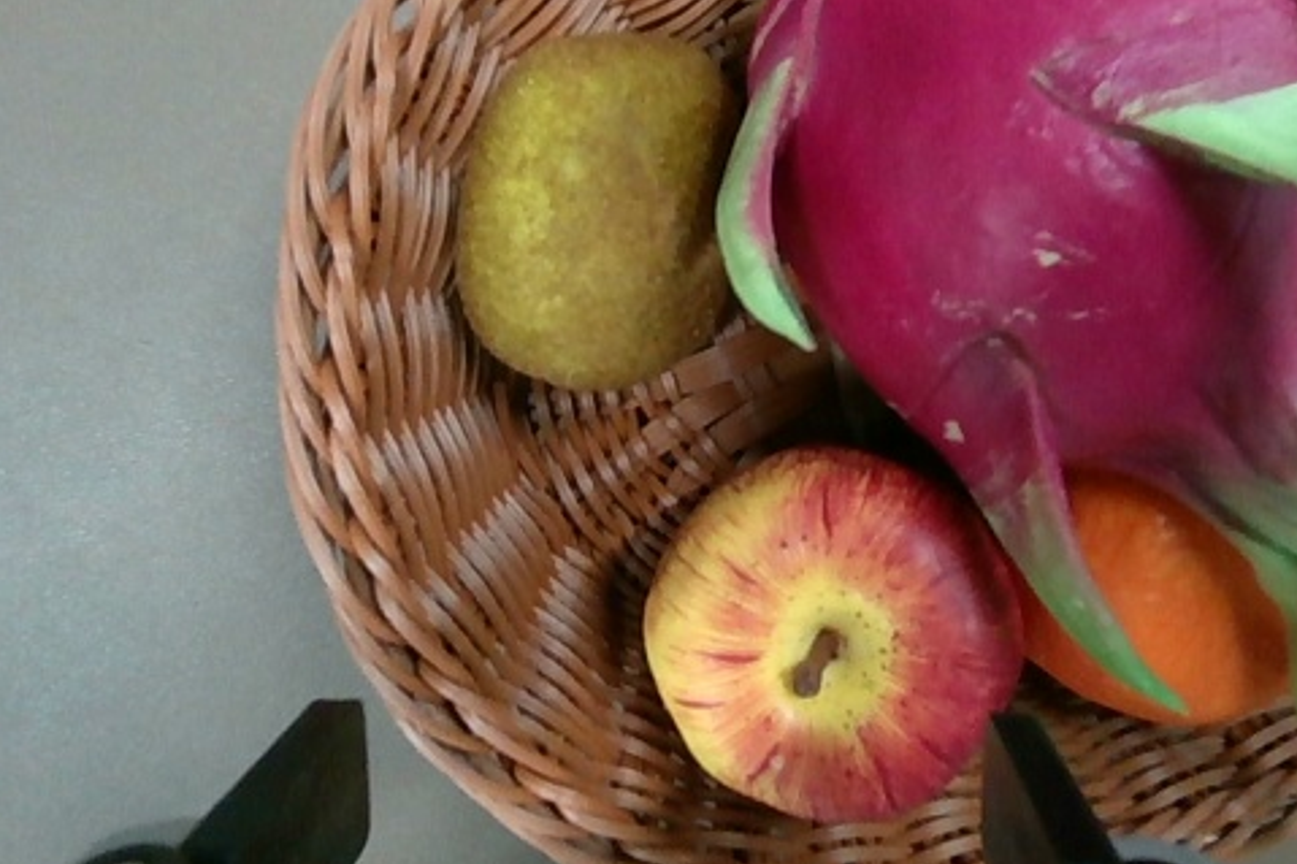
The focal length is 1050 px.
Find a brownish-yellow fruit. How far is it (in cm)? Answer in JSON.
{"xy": [597, 204], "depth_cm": 18.0}
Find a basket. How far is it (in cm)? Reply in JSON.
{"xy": [467, 526], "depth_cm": 20.6}
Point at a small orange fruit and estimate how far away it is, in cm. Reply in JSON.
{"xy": [1171, 594], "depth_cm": 18.9}
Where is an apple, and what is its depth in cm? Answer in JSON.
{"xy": [832, 632], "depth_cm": 18.9}
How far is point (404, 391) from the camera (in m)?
0.193
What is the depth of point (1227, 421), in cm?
16.4
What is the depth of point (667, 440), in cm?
23.9
